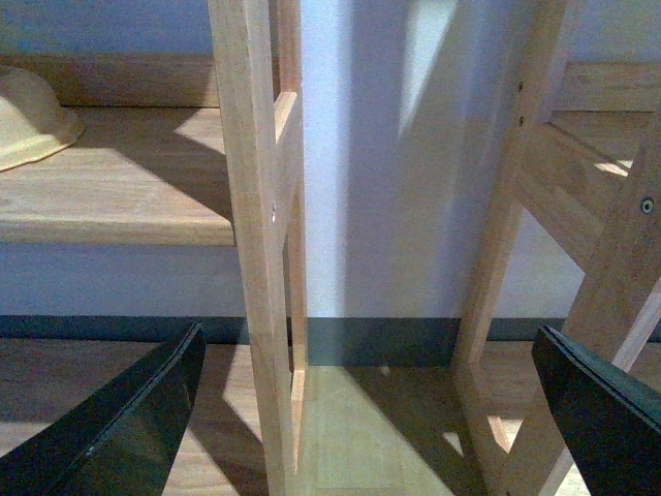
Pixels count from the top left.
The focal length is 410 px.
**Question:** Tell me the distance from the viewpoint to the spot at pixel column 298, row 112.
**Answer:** Roughly 425mm.

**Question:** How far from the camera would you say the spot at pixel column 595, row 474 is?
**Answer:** I'd say 80mm.

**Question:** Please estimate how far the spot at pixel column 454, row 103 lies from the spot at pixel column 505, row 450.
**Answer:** roughly 438mm

